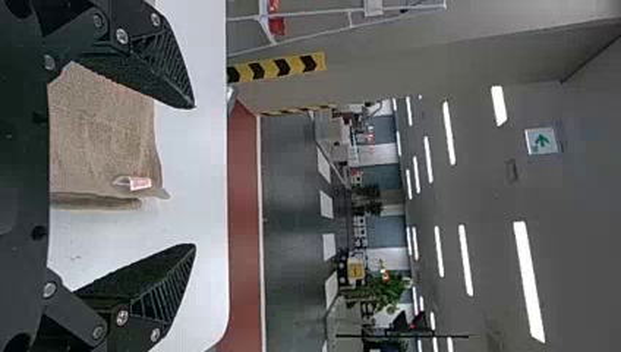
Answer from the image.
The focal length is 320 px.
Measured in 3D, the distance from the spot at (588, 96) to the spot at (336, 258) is 661 centimeters.
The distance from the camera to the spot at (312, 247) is 546 centimeters.
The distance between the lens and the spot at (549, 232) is 303 centimeters.
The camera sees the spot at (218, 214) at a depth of 50 centimeters.
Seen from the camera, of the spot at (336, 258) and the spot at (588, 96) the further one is the spot at (336, 258).
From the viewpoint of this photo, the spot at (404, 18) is 204 centimeters away.
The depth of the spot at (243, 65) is 229 centimeters.
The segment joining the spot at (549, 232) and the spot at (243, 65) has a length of 317 centimeters.
